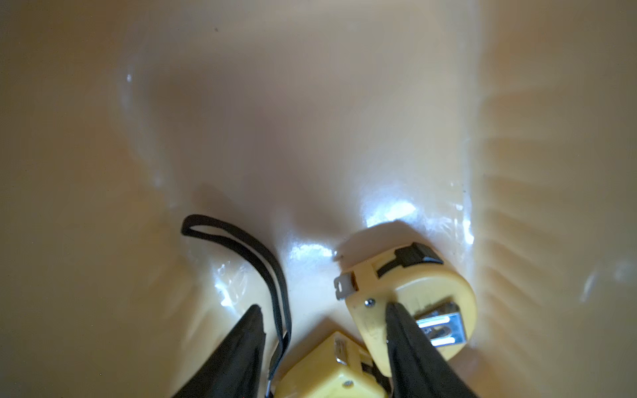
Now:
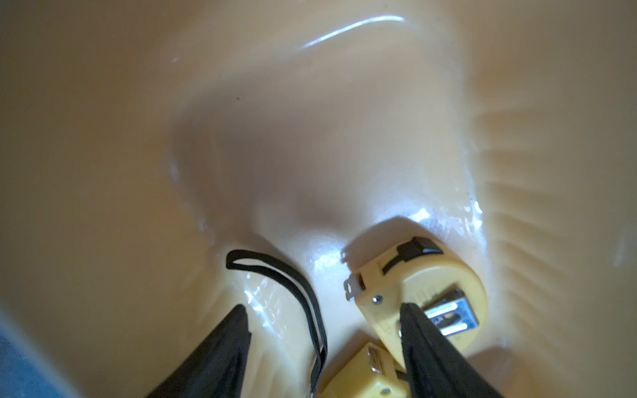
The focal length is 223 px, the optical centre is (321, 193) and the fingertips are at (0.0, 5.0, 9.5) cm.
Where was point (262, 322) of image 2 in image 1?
[221, 300]
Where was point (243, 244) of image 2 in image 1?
[206, 210]
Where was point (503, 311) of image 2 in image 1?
[478, 313]
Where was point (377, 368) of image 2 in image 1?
[342, 359]
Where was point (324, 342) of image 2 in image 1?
[288, 327]
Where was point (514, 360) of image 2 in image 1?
[480, 359]
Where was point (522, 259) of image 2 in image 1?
[509, 264]
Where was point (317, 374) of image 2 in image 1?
[277, 360]
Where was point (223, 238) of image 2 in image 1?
[183, 202]
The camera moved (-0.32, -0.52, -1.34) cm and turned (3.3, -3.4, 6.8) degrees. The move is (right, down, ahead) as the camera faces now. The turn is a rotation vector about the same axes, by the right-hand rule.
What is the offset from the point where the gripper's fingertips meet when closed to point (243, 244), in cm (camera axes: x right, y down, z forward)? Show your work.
Same point in image 1: (206, 210)
Lens distortion: small
Corrected for the turn = (206, 210) rotated by (-3.3, 3.4, -6.8) degrees = (225, 235)
Parallax in x = 225 - 243 = -18 px
Pixels from centre = 225 - 321 = -96 px
Depth = (focal length * move right - pixels from centre * move ahead) / parallax = (223 * (-0.32) - (-96) * (-1.34)) / (-18) = (-71.36 - 128.64) / (-18) = -200 / (-18) = 11.1 cm
Right of the camera = (x - centre x) * depth / focal length = (243 - 321) * 11.1 / 223 = -3.9 cm
Down from the camera = (y - centre y) * depth / focal length = (244 - 193) * 11.1 / 223 = 2.5 cm
Offset = (right, down, depth) - fingertips = (-3.9, 2.5, 11.1) - (0.0, 5.0, 9.5) = (-3.9, -2.5, 1.6) cm
Is that point where the fingertips would close? no
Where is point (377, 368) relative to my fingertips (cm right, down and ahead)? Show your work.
Same point in image 1: (342, 359)
Lens distortion: small
Corrected for the turn = (342, 359) rotated by (-3.3, 3.4, -6.8) degrees = (378, 377)
Parallax in y = 377 - 368 = 9 px, too small to triangulate
Depth ~ 12.3 cm
Right of the camera ~ 3.1 cm
Down from the camera ~ 9.1 cm
Offset = (right, down, depth) - fingertips = (3.1, 9.1, 12.3) - (0.0, 5.0, 9.5) = (3.1, 4.1, 2.8) cm
Is that point where the fingertips would close? no
